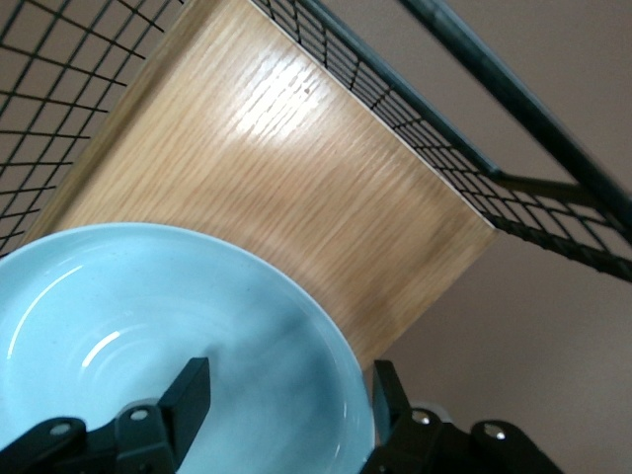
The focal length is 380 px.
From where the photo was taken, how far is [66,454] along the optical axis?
9.8 centimetres

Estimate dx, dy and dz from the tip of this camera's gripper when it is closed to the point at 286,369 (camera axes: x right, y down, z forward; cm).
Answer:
(-0.3, -0.3, 0.2)

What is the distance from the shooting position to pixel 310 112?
0.495 ft

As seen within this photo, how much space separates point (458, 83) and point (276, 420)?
0.860ft

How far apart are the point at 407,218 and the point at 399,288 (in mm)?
31

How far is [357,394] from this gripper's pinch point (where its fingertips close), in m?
0.03

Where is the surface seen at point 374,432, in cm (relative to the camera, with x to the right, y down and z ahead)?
(2.4, 8.4, 16.5)

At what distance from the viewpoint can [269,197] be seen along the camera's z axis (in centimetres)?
15.8

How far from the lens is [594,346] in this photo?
13.01 inches

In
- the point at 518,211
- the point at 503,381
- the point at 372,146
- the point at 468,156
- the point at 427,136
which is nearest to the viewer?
the point at 372,146

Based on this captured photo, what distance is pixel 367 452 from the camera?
0.547 feet

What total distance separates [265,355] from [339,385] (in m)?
0.04

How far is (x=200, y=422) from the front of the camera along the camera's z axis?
14.7cm

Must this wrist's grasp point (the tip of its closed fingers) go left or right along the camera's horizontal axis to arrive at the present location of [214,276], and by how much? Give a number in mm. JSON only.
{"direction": "left", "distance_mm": 32}

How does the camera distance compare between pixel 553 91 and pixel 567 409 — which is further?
pixel 567 409

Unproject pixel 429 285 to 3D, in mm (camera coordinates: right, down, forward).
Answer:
(47, 20, 164)

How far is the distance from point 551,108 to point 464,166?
0.261ft

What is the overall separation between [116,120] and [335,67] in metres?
0.17

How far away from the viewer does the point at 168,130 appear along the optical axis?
0.502ft

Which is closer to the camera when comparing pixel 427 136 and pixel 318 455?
pixel 318 455

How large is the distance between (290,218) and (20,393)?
13.6 cm

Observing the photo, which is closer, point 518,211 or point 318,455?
point 318,455

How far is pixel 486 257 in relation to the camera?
315 millimetres

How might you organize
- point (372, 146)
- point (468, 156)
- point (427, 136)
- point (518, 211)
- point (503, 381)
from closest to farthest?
point (372, 146), point (468, 156), point (427, 136), point (518, 211), point (503, 381)

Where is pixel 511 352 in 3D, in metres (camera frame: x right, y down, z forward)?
(0.169, 0.100, 0.334)

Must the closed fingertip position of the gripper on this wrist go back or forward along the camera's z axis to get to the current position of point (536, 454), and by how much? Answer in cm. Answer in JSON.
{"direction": "back", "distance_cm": 6.9}

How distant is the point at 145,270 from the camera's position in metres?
0.16
